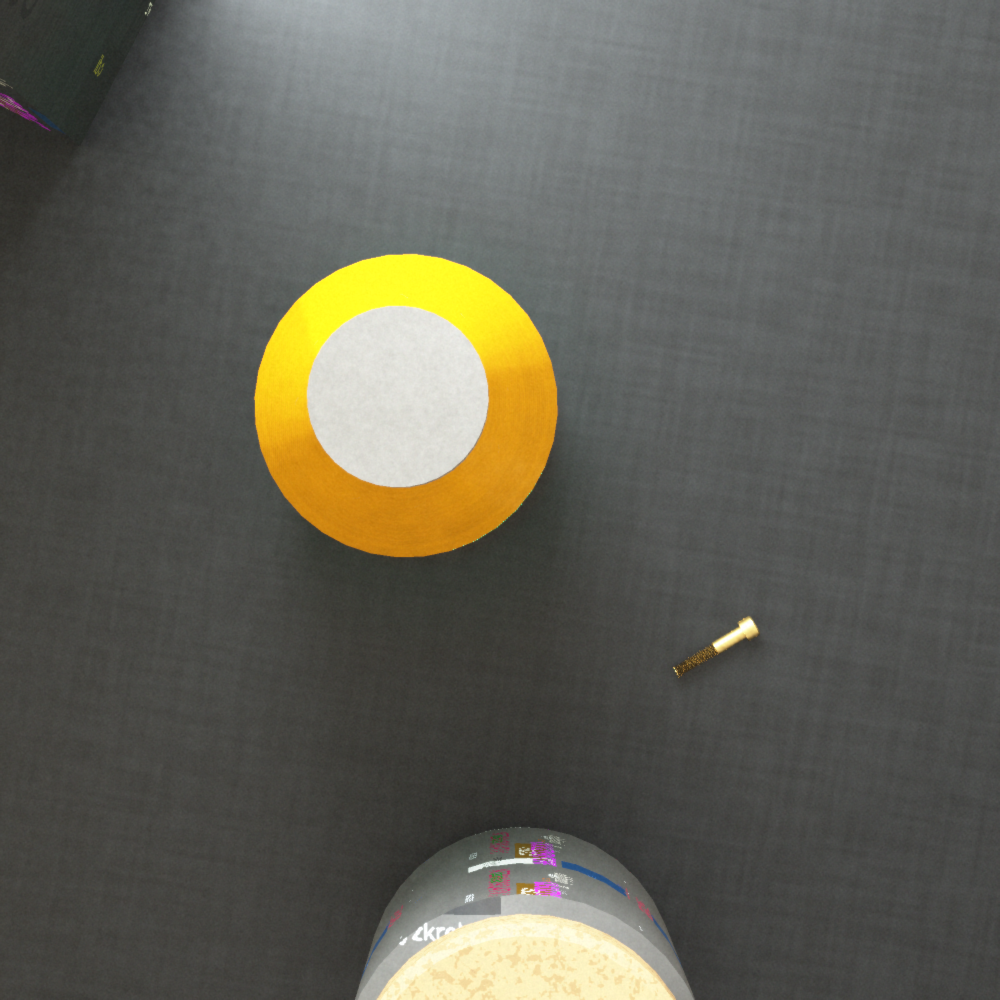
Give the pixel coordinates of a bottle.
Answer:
(406,405)

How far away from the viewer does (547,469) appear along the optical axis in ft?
2.215

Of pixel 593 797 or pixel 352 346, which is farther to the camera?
pixel 593 797

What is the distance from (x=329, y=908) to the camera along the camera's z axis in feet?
2.214

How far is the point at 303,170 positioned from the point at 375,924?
16.1cm

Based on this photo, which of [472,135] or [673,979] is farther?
[472,135]

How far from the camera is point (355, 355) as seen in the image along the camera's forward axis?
0.525m

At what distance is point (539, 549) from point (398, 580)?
0.101 feet

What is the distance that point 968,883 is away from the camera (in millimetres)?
675

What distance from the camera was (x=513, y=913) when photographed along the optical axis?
1.799 feet

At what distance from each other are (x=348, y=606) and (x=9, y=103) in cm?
12.7

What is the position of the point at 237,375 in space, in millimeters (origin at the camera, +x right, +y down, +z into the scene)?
(-56, -26, 675)

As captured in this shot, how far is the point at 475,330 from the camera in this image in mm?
551

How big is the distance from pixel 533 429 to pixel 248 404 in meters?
0.128

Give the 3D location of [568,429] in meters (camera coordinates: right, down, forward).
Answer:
(0.015, -0.015, 0.675)

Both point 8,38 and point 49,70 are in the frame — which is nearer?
point 8,38

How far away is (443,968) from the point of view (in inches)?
20.92

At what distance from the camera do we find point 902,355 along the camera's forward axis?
67.5 centimetres
